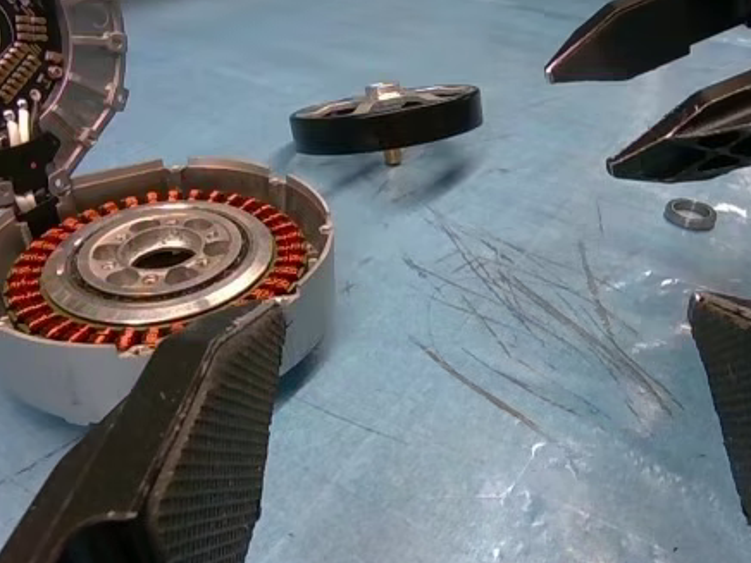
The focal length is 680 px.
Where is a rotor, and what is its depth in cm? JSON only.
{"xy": [386, 119], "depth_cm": 27.1}
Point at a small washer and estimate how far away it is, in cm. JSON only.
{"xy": [691, 210], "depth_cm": 29.8}
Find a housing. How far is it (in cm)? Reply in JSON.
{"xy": [150, 278], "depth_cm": 17.7}
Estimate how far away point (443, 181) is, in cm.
31.3
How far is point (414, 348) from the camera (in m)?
0.218
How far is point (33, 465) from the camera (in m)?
0.172
